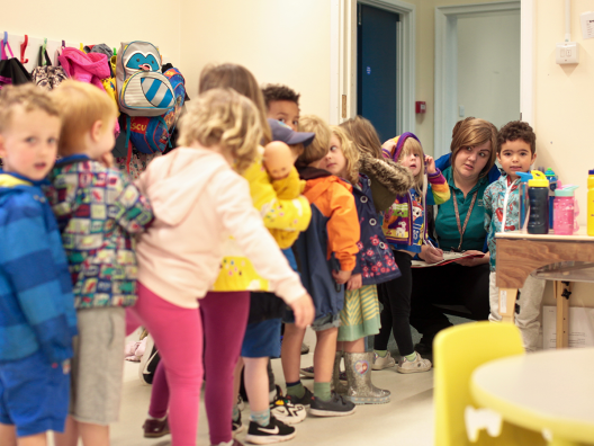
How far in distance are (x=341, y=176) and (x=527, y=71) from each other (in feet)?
3.46

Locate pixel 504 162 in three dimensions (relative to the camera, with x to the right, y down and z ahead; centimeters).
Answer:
(88, -25, 282)

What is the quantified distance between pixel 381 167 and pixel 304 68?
1.28 metres

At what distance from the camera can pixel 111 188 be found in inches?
60.0

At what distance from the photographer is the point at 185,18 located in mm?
4084

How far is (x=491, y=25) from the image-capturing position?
5.59 meters

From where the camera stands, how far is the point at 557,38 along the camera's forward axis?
9.31ft

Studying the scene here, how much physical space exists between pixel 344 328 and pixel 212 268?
981 millimetres

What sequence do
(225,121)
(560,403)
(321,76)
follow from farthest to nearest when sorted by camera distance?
(321,76)
(225,121)
(560,403)

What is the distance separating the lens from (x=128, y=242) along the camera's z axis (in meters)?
1.58

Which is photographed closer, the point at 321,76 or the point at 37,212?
the point at 37,212

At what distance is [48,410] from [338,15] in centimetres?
266

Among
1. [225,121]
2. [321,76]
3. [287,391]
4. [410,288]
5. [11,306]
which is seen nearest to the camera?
[11,306]

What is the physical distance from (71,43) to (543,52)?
2.32 m

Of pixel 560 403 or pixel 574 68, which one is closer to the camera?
pixel 560 403

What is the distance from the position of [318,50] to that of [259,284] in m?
2.08

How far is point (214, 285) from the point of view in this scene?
1791 millimetres

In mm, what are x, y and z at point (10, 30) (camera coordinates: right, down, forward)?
(-1375, -921, 3168)

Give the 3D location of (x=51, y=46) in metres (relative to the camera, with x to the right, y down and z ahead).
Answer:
(-1.23, -0.88, 3.30)

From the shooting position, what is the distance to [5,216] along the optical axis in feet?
4.53

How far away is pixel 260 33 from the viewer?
3.78 m

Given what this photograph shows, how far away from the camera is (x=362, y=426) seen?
231 centimetres

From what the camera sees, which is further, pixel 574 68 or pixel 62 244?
pixel 574 68
